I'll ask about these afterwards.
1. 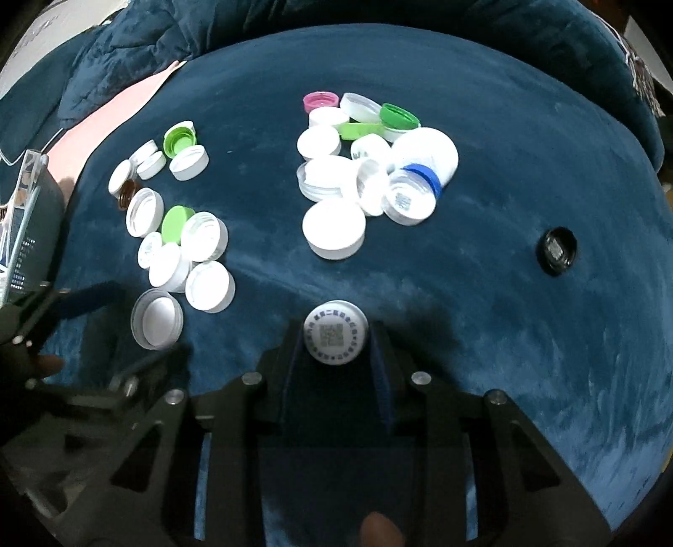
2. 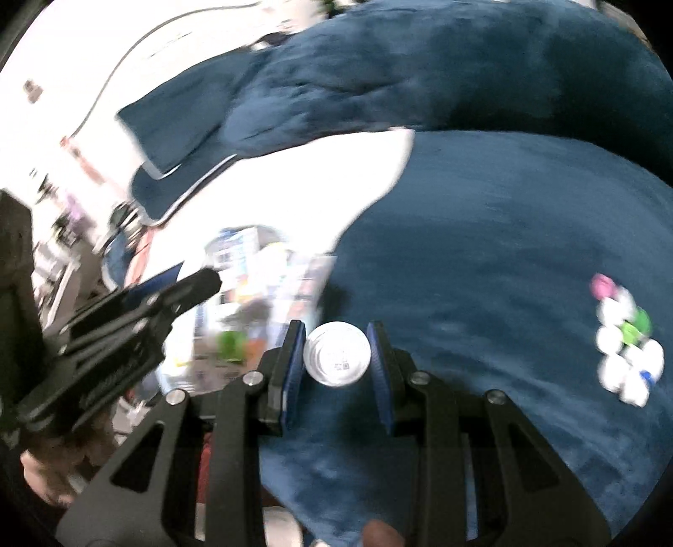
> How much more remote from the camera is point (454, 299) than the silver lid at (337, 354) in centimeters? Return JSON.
{"result_cm": 13.7}
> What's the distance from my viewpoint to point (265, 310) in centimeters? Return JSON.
{"result_cm": 21.8}
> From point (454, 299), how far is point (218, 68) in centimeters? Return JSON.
{"result_cm": 97.6}
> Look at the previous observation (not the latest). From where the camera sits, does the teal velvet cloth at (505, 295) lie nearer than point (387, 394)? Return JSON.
{"result": false}
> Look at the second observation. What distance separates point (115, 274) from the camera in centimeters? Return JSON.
{"result_cm": 60.7}
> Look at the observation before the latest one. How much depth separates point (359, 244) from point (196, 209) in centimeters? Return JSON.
{"result_cm": 3.4}
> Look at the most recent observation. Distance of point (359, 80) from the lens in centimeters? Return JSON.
{"result_cm": 41.9}
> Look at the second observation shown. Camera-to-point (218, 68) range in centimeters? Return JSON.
{"result_cm": 63.9}
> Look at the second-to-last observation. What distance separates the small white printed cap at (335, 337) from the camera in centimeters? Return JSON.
{"result_cm": 11.5}
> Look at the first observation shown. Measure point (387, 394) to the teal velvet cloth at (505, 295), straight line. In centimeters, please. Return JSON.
{"result_cm": 10.0}
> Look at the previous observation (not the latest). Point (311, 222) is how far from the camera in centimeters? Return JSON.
{"result_cm": 12.7}
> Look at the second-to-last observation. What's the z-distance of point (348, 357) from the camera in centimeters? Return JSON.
{"result_cm": 11.3}
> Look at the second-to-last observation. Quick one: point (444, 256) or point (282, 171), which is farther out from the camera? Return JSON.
{"result": "point (282, 171)"}
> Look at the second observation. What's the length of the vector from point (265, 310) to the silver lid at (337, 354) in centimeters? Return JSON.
{"result_cm": 11.8}
